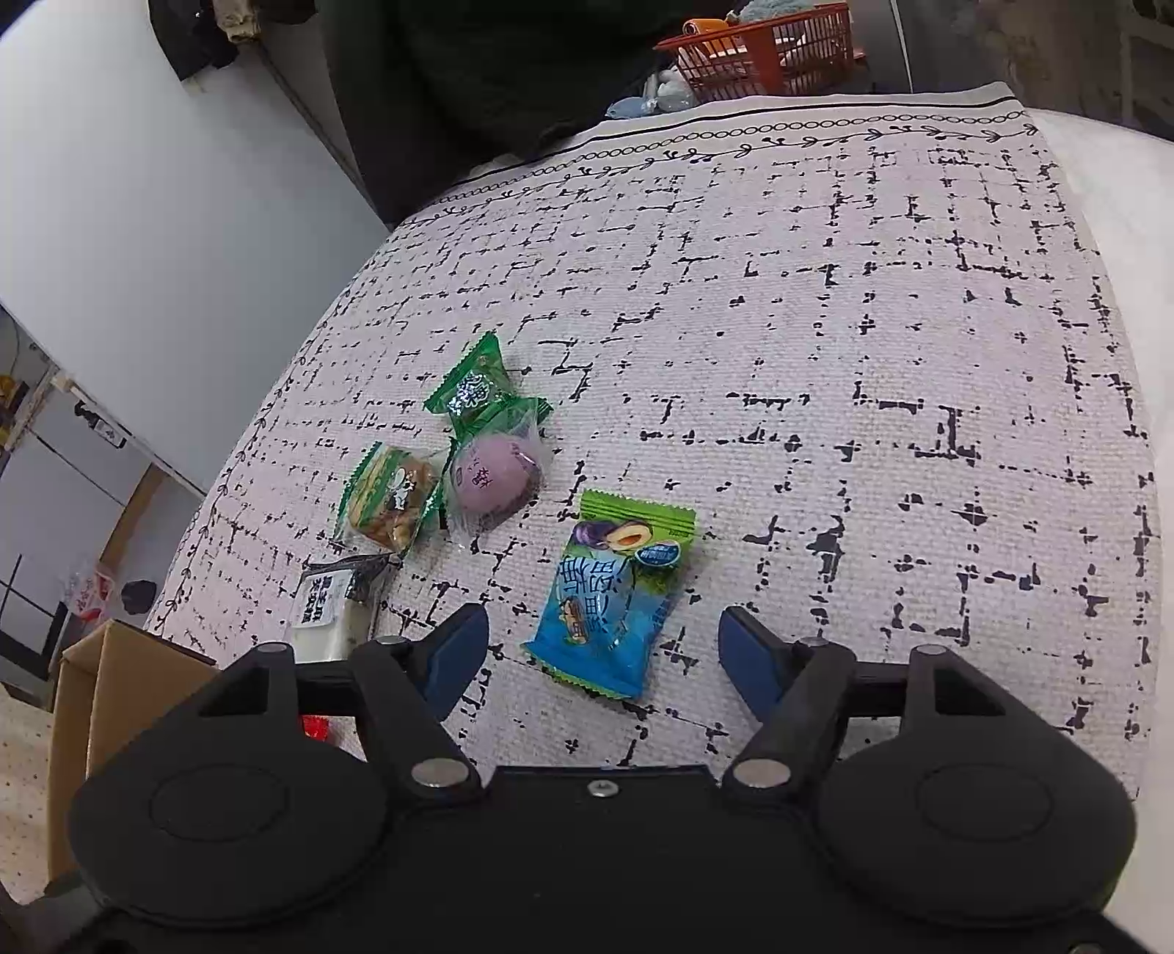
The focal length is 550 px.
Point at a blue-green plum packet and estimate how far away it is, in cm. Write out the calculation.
Location: (613, 595)
Edges: (576, 685), (639, 501)
Apparent span = sqrt((639 - 576)**2 + (685 - 501)**2) = 194 px
Physical span ~ 6.2 cm
Distance from the camera = focal length * physical span / apparent span = 550 * 6.2 / 194 = 17.6 cm
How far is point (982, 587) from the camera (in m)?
0.13
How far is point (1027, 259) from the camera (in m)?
0.17
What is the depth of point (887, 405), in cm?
17.1
